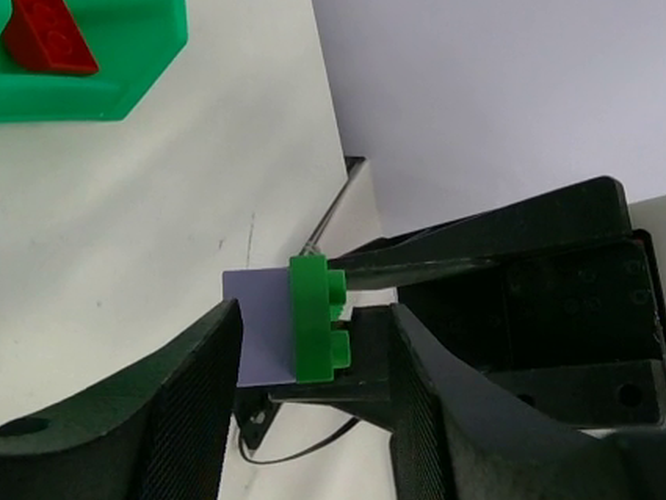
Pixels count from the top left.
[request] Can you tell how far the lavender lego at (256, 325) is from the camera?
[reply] About 6.3 inches
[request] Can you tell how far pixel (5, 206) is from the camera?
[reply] About 12.2 inches
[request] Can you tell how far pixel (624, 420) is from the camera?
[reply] About 7.2 inches
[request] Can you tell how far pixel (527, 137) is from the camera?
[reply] About 26.9 inches
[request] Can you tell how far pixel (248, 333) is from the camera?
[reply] About 6.3 inches
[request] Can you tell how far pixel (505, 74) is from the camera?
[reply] About 25.5 inches
